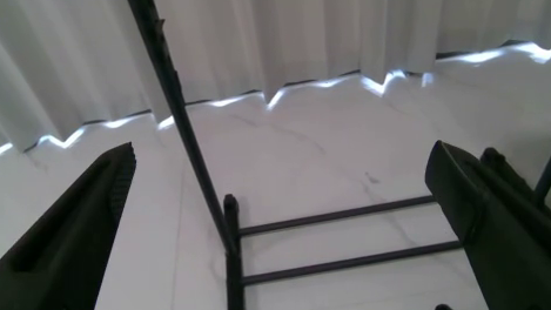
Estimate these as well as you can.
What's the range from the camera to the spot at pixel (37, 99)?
126 centimeters

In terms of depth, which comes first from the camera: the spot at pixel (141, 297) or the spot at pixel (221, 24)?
the spot at pixel (141, 297)

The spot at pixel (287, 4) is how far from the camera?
127 centimeters

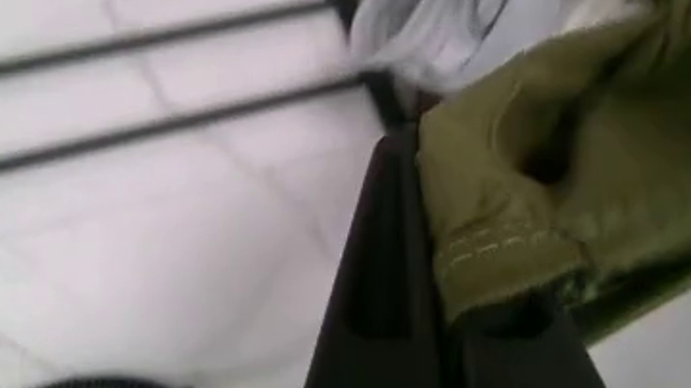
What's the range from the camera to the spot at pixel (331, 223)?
84 centimeters

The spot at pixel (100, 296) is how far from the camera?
77 centimeters

